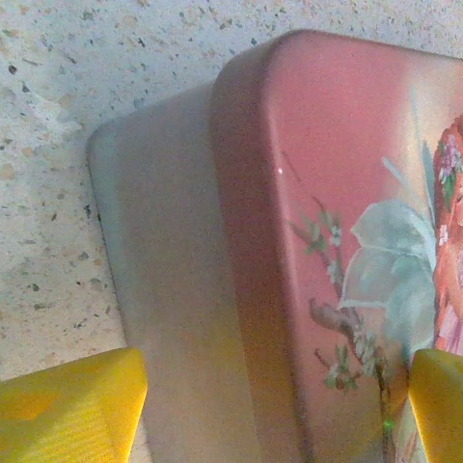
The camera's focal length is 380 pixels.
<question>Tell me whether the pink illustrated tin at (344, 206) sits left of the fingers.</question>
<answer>No.</answer>
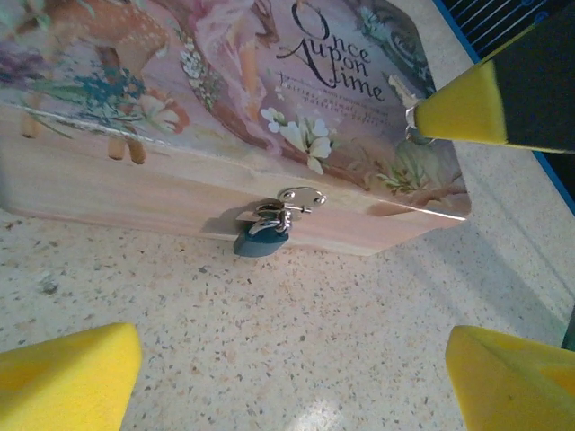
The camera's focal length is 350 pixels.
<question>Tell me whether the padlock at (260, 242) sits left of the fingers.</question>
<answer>Yes.</answer>
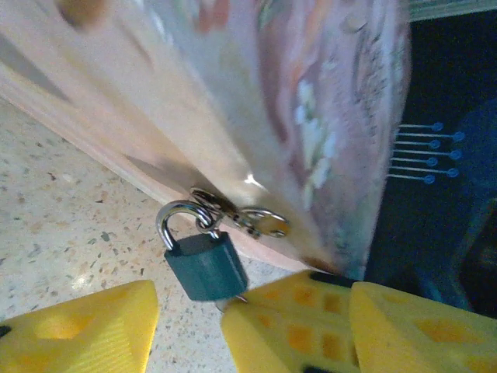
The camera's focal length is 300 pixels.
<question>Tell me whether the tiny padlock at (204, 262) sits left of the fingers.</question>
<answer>Yes.</answer>
